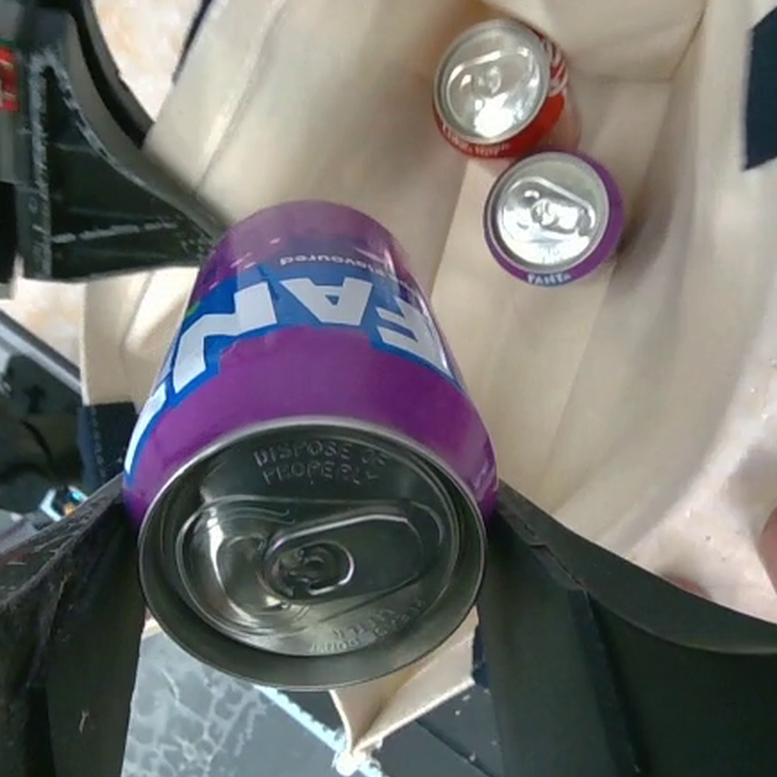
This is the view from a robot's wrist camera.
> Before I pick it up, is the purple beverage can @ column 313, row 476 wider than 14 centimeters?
no
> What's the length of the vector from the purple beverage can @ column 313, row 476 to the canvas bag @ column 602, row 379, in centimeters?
32.7 centimeters or so.
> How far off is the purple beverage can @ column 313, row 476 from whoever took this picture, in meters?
0.105 meters, roughly.
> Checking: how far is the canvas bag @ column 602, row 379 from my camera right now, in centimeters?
Maybe 39.5 centimeters.
